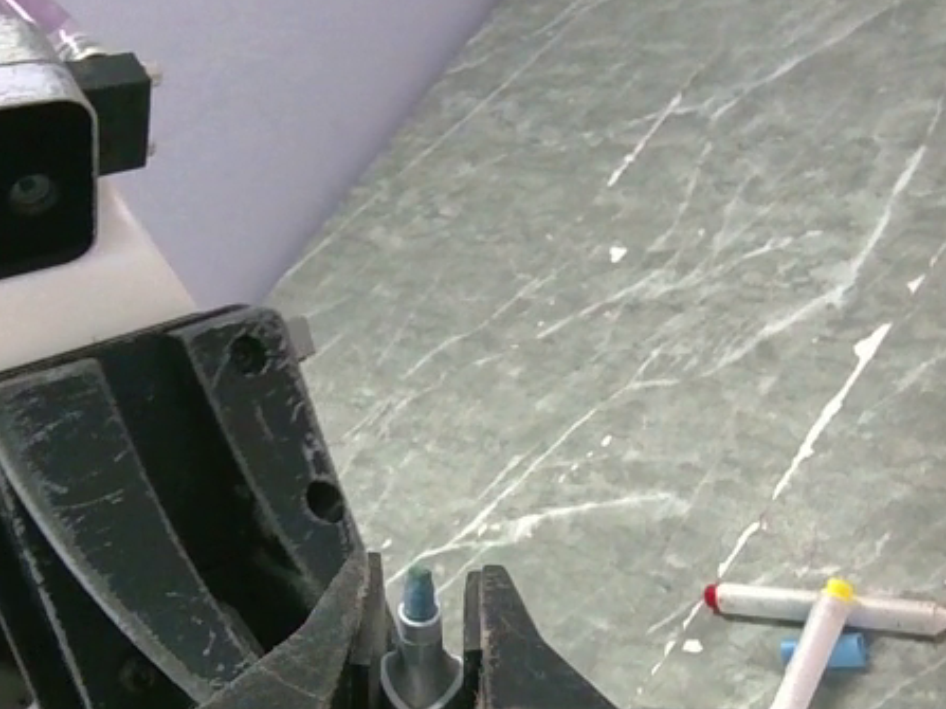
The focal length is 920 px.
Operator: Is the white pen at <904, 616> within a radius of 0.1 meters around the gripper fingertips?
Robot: Nope
